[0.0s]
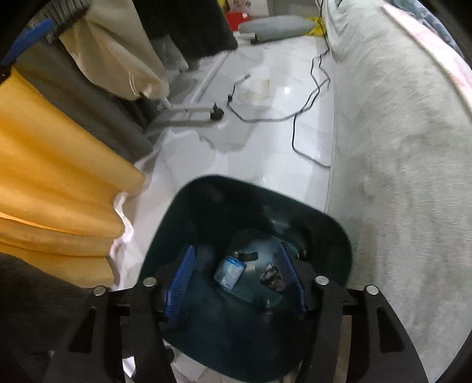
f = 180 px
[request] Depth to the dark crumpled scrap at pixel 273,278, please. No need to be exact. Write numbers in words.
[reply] Forty centimetres
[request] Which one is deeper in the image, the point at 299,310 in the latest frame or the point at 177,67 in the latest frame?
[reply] The point at 177,67 in the latest frame
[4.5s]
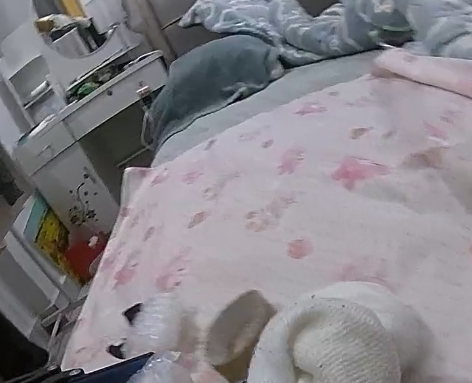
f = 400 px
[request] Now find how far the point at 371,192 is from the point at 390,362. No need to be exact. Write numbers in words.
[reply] Twenty-five centimetres
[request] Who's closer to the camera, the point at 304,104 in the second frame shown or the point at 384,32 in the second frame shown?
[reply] The point at 304,104 in the second frame shown
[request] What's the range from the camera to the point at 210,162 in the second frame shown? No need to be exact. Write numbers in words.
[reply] Sixty-one centimetres
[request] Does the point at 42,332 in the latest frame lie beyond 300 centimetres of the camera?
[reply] No
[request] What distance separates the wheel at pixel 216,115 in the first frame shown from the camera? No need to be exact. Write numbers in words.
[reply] Fifty-eight centimetres
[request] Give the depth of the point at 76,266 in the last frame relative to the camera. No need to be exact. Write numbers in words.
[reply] One hundred sixty-eight centimetres
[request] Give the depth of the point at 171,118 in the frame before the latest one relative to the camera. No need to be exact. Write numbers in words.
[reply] Sixty-seven centimetres
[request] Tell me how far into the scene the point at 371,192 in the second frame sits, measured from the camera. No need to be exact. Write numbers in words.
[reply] Thirty-two centimetres
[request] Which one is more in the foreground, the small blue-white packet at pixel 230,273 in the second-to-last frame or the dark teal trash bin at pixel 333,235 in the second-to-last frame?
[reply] The dark teal trash bin
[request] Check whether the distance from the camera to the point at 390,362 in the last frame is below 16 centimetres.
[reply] Yes
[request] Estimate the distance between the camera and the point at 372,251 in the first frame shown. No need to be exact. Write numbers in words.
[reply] Eleven centimetres
